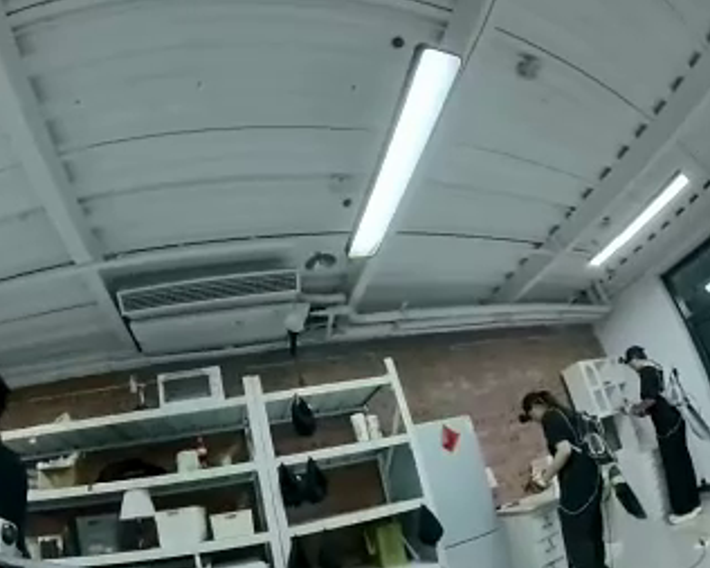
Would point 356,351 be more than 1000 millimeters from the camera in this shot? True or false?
True

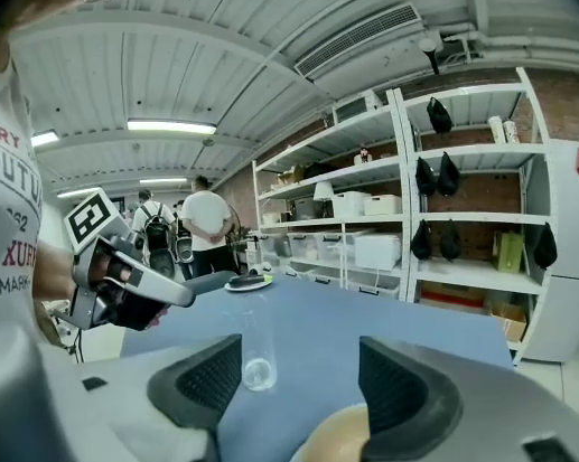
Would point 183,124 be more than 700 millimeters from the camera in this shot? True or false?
True

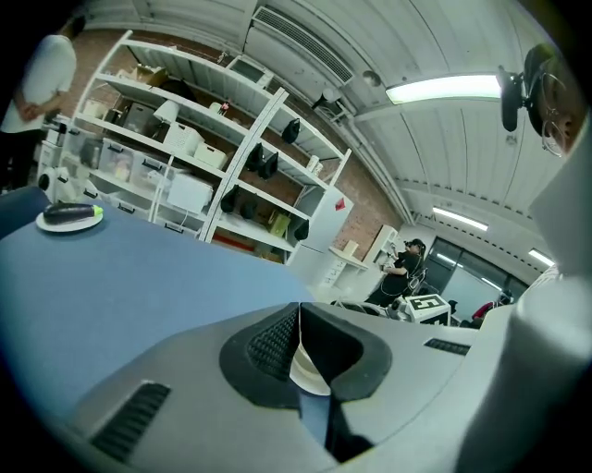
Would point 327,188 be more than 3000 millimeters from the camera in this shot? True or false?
False

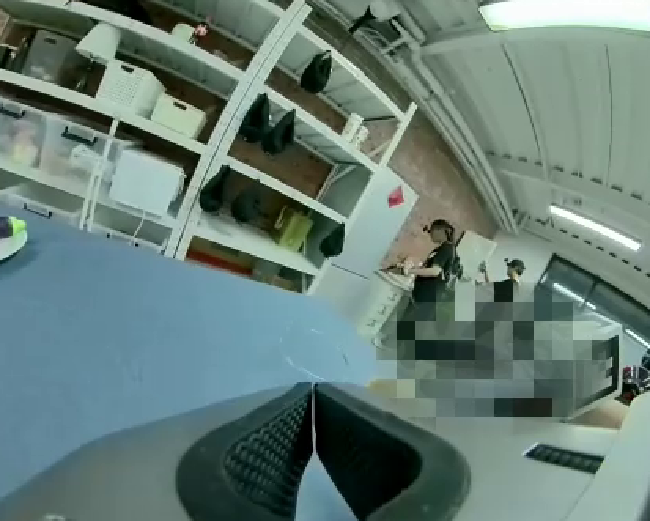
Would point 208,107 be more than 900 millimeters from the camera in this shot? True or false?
True

